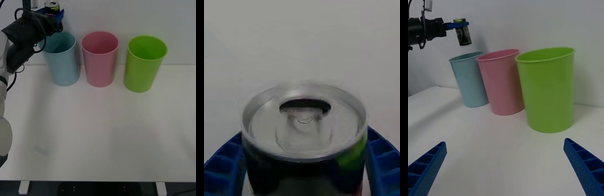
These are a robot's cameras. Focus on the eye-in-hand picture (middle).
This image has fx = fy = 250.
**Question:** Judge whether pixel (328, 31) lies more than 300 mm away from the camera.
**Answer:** no

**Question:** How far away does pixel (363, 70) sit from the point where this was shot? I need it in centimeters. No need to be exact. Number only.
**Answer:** 23

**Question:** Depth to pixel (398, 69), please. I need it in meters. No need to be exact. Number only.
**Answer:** 0.24

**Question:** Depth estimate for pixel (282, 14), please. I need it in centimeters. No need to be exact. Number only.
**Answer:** 18

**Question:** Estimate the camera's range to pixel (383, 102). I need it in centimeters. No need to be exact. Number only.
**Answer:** 26

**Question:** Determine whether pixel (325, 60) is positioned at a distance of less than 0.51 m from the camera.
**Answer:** yes

